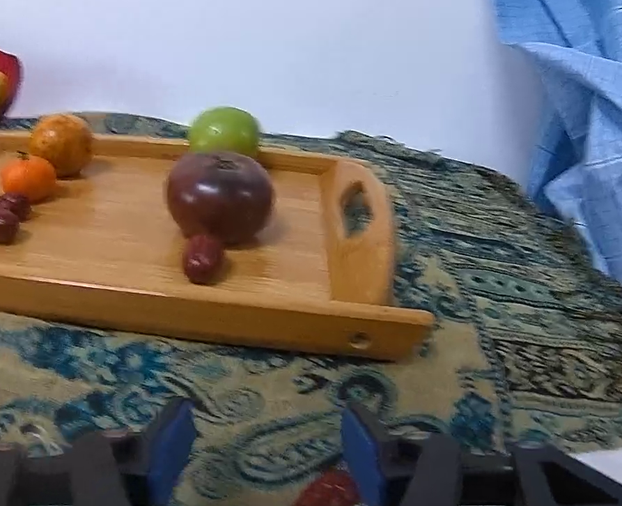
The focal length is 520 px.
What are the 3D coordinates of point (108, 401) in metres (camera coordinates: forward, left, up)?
(0.195, 0.082, -0.060)

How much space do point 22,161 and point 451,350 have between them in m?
0.300

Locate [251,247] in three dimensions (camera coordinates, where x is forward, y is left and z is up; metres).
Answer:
(0.305, 0.035, 0.003)

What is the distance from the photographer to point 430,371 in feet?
0.779

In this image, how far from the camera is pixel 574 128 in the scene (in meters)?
0.681

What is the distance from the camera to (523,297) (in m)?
0.326

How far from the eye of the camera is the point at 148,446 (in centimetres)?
8.7

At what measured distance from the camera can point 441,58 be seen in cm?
73.0

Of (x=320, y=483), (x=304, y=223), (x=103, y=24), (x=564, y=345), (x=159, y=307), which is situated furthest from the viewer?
(x=103, y=24)

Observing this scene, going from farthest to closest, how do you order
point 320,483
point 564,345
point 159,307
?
point 564,345
point 159,307
point 320,483

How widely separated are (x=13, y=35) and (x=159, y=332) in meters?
0.729

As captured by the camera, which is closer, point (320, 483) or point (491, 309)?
point (320, 483)

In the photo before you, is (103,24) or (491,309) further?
(103,24)

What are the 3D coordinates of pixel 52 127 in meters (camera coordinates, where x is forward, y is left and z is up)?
(0.356, 0.195, 0.099)

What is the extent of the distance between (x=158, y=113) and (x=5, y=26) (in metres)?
0.312

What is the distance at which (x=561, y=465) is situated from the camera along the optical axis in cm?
7.8

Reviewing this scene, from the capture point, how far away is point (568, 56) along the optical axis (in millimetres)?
545

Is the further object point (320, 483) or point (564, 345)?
point (564, 345)

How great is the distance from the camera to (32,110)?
73.9cm

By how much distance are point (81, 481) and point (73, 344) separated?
6.28 inches

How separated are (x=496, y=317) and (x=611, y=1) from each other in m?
0.511

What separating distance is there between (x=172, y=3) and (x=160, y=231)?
1.741 ft

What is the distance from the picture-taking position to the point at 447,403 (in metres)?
0.220
